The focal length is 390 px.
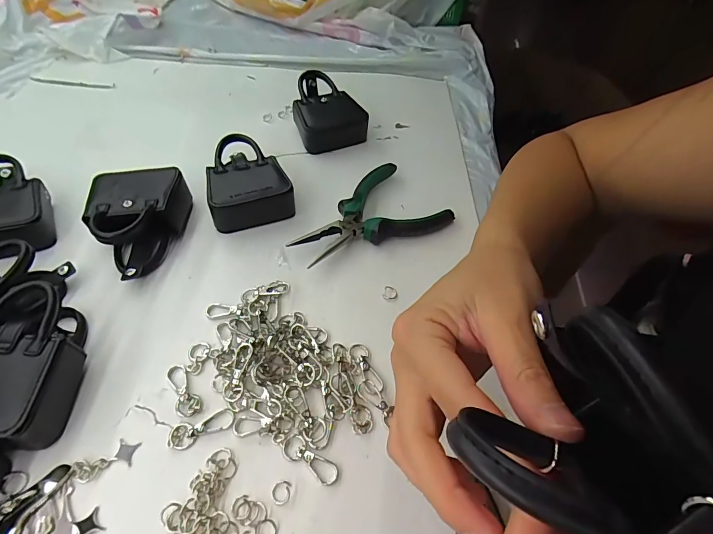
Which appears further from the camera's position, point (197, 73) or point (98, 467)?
point (197, 73)

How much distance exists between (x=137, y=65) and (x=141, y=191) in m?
0.332

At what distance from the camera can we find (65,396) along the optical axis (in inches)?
9.80

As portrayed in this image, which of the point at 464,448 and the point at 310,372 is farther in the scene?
the point at 310,372

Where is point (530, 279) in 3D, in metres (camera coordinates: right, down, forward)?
(0.084, 0.006, 0.188)

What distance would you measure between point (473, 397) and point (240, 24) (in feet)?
2.355

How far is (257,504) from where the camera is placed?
230 millimetres

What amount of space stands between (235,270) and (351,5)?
20.73 inches

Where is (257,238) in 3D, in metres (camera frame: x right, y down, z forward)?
(-0.093, -0.027, 0.368)

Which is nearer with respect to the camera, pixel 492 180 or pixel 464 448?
pixel 464 448

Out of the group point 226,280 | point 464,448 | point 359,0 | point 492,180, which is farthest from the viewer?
point 359,0

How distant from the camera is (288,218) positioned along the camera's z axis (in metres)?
0.380

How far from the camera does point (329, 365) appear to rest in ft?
0.936

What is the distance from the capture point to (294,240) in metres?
0.346

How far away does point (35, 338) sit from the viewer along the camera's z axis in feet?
0.813

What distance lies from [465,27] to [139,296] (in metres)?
0.664

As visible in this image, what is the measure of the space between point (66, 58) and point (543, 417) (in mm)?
715

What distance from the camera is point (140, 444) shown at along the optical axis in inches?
9.77

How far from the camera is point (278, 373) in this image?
27.7cm

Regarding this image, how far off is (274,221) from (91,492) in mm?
241

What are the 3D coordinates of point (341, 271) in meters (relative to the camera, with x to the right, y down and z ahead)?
(-0.013, 0.004, 0.341)

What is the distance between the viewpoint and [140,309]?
12.10 inches

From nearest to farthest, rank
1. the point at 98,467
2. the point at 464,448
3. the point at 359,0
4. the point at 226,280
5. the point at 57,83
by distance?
the point at 464,448
the point at 98,467
the point at 226,280
the point at 57,83
the point at 359,0
